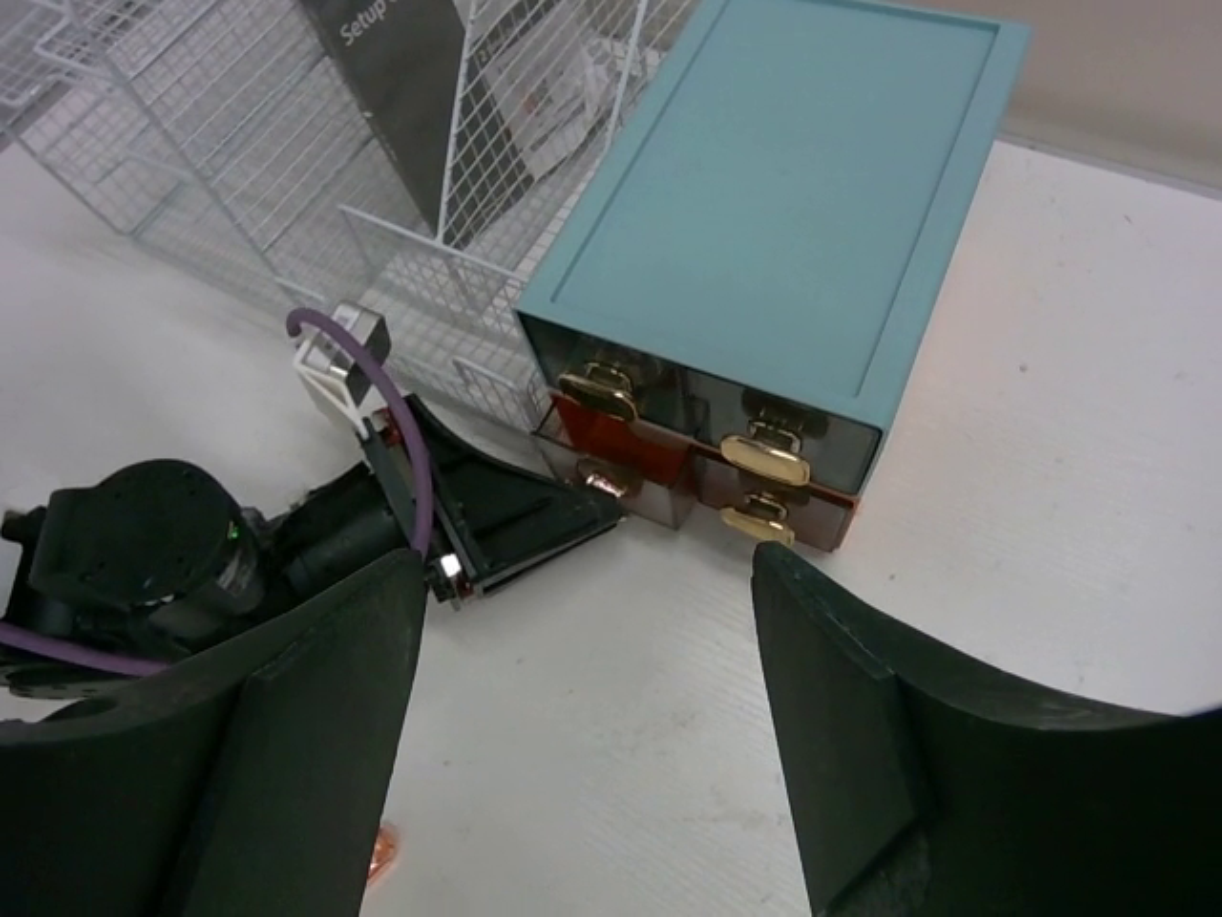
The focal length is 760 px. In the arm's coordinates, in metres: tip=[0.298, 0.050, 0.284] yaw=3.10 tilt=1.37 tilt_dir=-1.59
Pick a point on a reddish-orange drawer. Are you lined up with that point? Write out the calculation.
Reddish-orange drawer: pixel (640, 491)
Going straight down, the gripper lands at: (668, 748)
Offset right in the picture ~ -0.007 m
Offset up in the picture ~ 0.128 m
Picture right, in the arm's axes = (cos(yaw), sin(yaw)) = (cos(3.10), sin(3.10)) = (-0.999, 0.042)
Picture up, in the arm's axes = (-sin(yaw), cos(yaw)) = (-0.042, -0.999)
Move = offset right * picture right + offset up * picture up = -0.007 * (-0.999, 0.042) + 0.128 * (-0.042, -0.999) = (0.002, -0.128) m
New position = tip + move = (0.298, 0.050) + (0.002, -0.128) = (0.300, -0.078) m
Distance to move = sqrt(0.002**2 + (-0.128)**2) = 0.128 m
Lined up (within 0.02 m)? 0.128 >= 0.02, so no
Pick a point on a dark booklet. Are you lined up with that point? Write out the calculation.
Dark booklet: pixel (392, 86)
Going straight down, the gripper lands at: (668, 748)
Offset right in the picture ~ -0.135 m
Offset up in the picture ~ 0.345 m
Picture right, in the arm's axes = (cos(yaw), sin(yaw)) = (cos(3.10), sin(3.10)) = (-0.999, 0.042)
Picture up, in the arm's axes = (-sin(yaw), cos(yaw)) = (-0.042, -0.999)
Move = offset right * picture right + offset up * picture up = -0.135 * (-0.999, 0.042) + 0.345 * (-0.042, -0.999) = (0.120, -0.350) m
New position = tip + move = (0.298, 0.050) + (0.120, -0.350) = (0.418, -0.300) m
Distance to move = sqrt(0.120**2 + (-0.350)**2) = 0.370 m
Lined up (within 0.02 m)? 0.370 >= 0.02, so no
